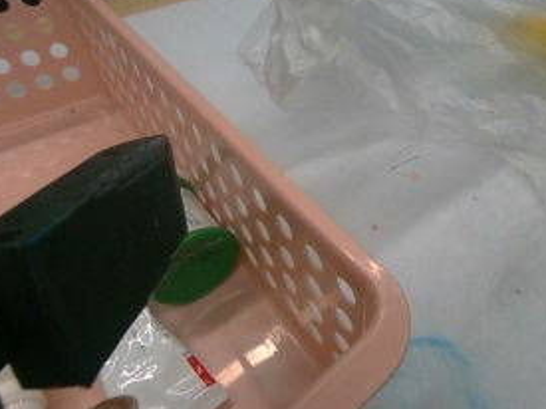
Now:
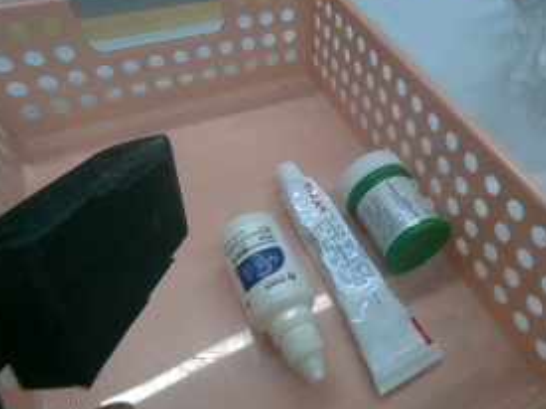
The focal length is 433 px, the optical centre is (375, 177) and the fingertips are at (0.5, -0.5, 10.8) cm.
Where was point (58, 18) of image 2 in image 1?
out of view
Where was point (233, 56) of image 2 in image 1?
out of view
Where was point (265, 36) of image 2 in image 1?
[22, 55]
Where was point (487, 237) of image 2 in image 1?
[258, 240]
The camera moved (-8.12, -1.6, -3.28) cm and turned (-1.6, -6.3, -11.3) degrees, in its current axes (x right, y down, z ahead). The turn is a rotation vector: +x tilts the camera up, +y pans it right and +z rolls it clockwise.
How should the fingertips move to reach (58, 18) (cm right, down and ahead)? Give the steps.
Same point in image 1: out of view, so can't triangulate
Depth ≈ 23.5 cm
Right of the camera ≈ -17.5 cm
Down from the camera ≈ -8.7 cm
From the fingertips = (right, down, depth) - fingertips = (-17.5, -8.7, 23.5) - (0.5, -0.5, 10.8) = (-18.0, -8.2, 12.7) cm
Between the fingers? no
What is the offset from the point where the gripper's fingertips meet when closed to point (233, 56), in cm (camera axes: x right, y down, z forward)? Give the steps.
Same point in image 1: out of view, so can't triangulate
Depth ≈ 29.5 cm
Right of the camera = (x - centre x) * depth / focal length = (233 - 375) * 29.5 / 433 = -9.7 cm
Down from the camera = (y - centre y) * depth / focal length = (56 - 177) * 29.5 / 433 = -8.2 cm
From the fingertips = (right, down, depth) - fingertips = (-9.7, -8.2, 29.5) - (0.5, -0.5, 10.8) = (-10.2, -7.7, 18.7) cm
Between the fingers? no
